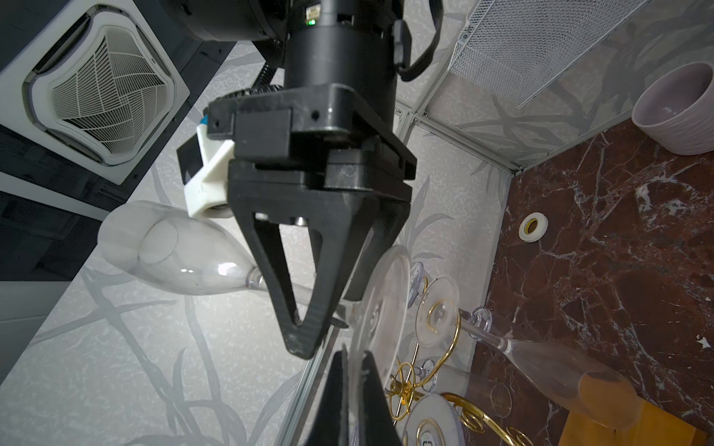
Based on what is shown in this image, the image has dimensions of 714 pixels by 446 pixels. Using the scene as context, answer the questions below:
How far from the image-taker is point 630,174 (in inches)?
18.19

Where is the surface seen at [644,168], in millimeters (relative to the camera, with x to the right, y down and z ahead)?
(515, -89, 444)

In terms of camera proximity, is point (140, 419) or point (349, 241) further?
point (140, 419)

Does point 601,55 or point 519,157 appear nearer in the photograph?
point 601,55

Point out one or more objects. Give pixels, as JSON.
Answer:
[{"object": "stem", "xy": [255, 280]}]

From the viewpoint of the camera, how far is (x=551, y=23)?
0.45 metres

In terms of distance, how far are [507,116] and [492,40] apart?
25.7 centimetres

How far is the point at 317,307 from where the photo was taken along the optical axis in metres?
0.11

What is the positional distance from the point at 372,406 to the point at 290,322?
0.204 ft

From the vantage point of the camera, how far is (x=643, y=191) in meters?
0.43

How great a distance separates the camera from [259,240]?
0.11 metres

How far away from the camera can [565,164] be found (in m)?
0.61

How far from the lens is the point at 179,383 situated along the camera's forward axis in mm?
547

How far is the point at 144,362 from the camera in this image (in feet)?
1.77

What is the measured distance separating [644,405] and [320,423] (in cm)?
48.2

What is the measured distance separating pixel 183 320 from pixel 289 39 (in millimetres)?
655

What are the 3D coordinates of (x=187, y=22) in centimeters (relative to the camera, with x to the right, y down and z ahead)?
(-8.9, -9.9, 13.2)

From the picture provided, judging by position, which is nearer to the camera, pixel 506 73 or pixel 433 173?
pixel 506 73
